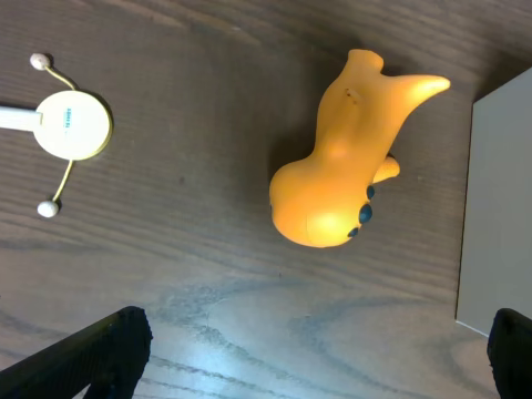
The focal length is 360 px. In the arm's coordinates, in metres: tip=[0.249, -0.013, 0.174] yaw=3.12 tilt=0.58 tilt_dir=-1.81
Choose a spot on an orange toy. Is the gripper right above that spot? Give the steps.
Orange toy: pixel (319, 187)
Going straight down, the gripper lands at: (278, 269)
Error right in the image ~ 0.022 m
Error up in the image ~ 0.055 m
Image right, in the arm's axes = (cos(yaw), sin(yaw)) = (cos(3.12), sin(3.12)) = (-1.000, 0.022)
Image up, in the arm's axes = (-sin(yaw), cos(yaw)) = (-0.022, -1.000)
Move = error right * image right + error up * image up = 0.022 * (-1.000, 0.022) + 0.055 * (-0.022, -1.000) = (-0.023, -0.055) m
Goal = tip + move = (0.249, -0.013) + (-0.023, -0.055) = (0.226, -0.068) m
Distance to move = sqrt((-0.023)**2 + (-0.055)**2) = 0.060 m
Lined up (within 0.02 m)? 0.060 >= 0.02, so no
